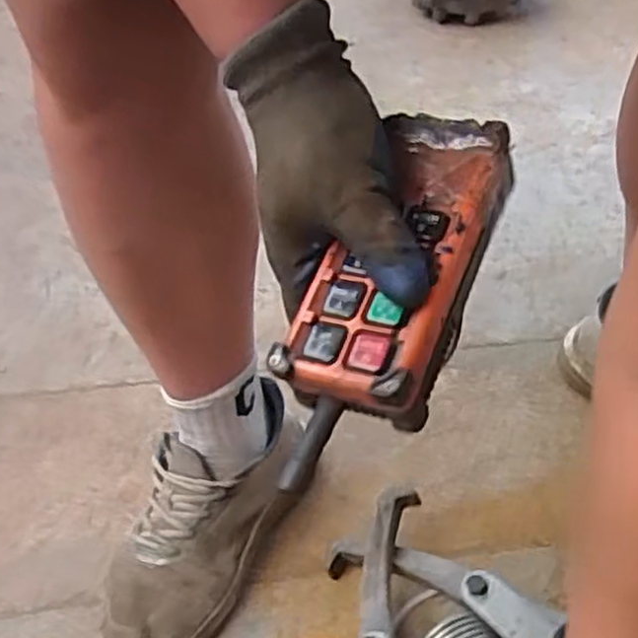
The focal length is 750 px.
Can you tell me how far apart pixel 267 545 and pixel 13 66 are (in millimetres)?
1209

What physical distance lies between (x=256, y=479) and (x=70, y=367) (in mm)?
363

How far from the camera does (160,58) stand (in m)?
0.473

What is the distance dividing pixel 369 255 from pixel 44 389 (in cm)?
71.3

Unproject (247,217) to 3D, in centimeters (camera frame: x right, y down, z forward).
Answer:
(-5.4, -7.6, 60.0)

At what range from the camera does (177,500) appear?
0.698 m

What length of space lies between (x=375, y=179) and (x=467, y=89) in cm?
126.5

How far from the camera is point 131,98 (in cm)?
47.7

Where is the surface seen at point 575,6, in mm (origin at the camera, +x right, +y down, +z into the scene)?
(613, -740, 1827)

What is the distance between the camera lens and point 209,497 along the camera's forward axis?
68.8cm

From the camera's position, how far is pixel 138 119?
1.601 feet

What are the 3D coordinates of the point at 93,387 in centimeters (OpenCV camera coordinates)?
(-27.4, 8.6, 95.7)

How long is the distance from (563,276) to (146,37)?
2.400ft

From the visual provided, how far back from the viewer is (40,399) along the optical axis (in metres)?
0.944

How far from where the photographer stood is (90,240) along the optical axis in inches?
21.12

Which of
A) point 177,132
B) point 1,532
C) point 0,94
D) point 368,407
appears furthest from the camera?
point 0,94

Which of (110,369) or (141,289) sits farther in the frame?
(110,369)

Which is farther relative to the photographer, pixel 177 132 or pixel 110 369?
pixel 110 369

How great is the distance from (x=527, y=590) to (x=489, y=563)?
46 mm

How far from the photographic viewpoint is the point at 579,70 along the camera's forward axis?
1.520 m

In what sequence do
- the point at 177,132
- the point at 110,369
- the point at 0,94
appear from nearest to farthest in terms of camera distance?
the point at 177,132, the point at 110,369, the point at 0,94

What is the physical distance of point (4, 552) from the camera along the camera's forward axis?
790 mm

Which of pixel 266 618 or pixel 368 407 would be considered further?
pixel 266 618
